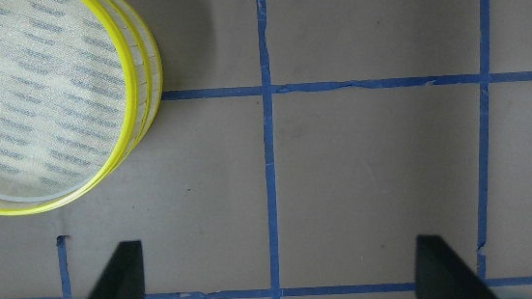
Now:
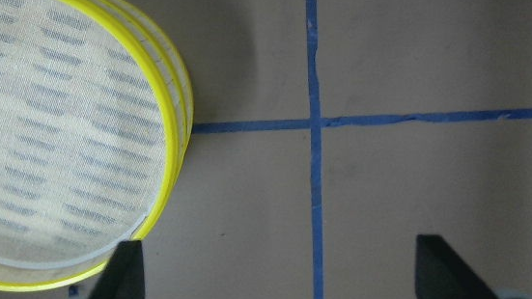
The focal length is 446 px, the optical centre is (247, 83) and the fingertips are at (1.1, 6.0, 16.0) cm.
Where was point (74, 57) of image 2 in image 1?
[57, 26]
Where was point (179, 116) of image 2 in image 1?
[140, 73]
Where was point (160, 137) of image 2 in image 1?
[125, 91]
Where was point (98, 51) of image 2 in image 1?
[75, 20]
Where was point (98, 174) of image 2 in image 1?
[75, 123]
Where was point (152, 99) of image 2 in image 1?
[118, 60]
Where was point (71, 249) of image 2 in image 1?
[54, 187]
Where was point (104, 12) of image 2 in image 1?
out of view
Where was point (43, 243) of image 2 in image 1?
[31, 182]
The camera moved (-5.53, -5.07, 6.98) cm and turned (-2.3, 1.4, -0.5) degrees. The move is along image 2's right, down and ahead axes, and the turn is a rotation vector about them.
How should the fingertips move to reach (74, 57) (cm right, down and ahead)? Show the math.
Same point in image 1: (57, 26)
Lens distortion: small
Without the rotation = (57, 26) rotated by (2.3, -1.4, 0.5) degrees = (43, 5)
Disparity in y = 5 - 57 = -52 px
Pixels from centre = 5 - 83 = -78 px
Depth = (focal length · move down - pixels from centre · move ahead) / disparity = (446 · (-5.07) - (-78) · 6.98) / (-52) = (-2261.22 - (-544.44)) / (-52) = -1716.78 / (-52) = 33.0 cm
Right of the camera = (x - centre x) · depth / focal length = (74 - 247) · 33.0 / 446 = -12.8 cm
Down from the camera = (y - centre y) · depth / focal length = (57 - 83) · 33.0 / 446 = -1.9 cm
Offset = (right, down, depth) - fingertips = (-12.8, -1.9, 33.0) - (1.1, 6.0, 16.0) = (-13.9, -7.9, 17.0) cm
Is that point where the fingertips would close? no
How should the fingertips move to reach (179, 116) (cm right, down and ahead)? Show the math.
Same point in image 1: (140, 73)
Lens distortion: small
Without the rotation = (140, 73) rotated by (2.3, -1.4, 0.5) degrees = (128, 54)
Disparity in y = 54 - 116 = -62 px
Pixels from centre = 54 - 83 = -29 px
Depth = (focal length · move down - pixels from centre · move ahead) / disparity = (446 · (-5.07) - (-29) · 6.98) / (-62) = (-2261.22 - (-202.42)) / (-62) = -2058.8 / (-62) = 33.2 cm
Right of the camera = (x - centre x) · depth / focal length = (179 - 247) · 33.2 / 446 = -5.1 cm
Down from the camera = (y - centre y) · depth / focal length = (116 - 83) · 33.2 / 446 = 2.5 cm
Offset = (right, down, depth) - fingertips = (-5.1, 2.5, 33.2) - (1.1, 6.0, 16.0) = (-6.2, -3.5, 17.2) cm
Is that point where the fingertips would close? no
